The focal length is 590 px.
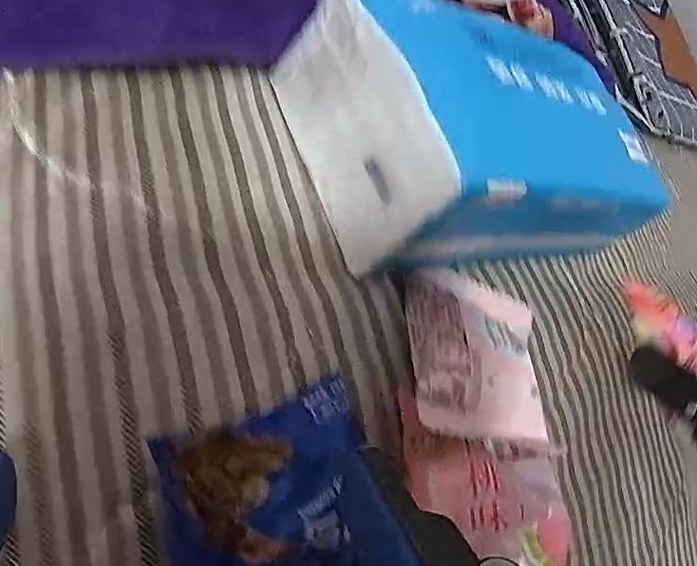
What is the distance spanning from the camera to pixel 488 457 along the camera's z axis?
0.497ft

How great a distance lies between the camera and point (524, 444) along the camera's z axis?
0.159 metres

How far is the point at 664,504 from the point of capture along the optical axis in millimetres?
236

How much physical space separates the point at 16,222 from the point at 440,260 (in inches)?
5.35

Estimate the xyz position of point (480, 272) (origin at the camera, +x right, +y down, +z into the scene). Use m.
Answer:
(0.052, -0.004, 0.224)

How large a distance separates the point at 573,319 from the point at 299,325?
138mm

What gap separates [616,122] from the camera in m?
0.228

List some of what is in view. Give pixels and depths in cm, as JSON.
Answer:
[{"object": "dark-blue foil snack packet", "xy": [263, 520], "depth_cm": 12.3}]

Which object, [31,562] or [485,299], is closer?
[31,562]

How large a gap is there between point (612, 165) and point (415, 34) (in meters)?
0.094

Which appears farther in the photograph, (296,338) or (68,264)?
(296,338)

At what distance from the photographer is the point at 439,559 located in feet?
0.267

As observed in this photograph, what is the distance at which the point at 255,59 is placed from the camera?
20.3cm

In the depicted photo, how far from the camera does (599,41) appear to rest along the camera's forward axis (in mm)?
435

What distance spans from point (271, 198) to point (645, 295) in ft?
0.549

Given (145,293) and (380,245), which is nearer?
(145,293)

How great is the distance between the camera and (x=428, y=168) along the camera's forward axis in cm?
15.6

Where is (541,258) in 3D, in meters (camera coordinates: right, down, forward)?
(0.088, -0.011, 0.253)
